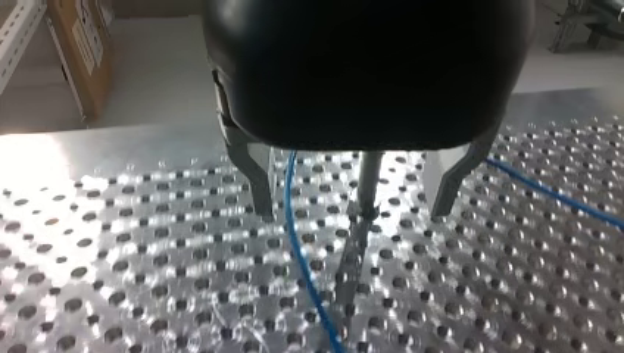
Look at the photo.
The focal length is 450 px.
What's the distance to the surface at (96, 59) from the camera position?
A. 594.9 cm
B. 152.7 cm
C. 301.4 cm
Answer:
B
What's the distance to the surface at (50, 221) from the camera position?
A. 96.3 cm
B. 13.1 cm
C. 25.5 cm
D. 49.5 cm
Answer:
C
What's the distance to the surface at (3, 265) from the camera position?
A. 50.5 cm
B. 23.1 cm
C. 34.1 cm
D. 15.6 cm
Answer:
B
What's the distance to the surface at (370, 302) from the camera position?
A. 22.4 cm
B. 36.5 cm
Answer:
A
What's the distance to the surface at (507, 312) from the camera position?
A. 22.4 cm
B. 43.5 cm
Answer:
A
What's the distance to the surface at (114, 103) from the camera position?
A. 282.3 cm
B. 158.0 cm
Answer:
B
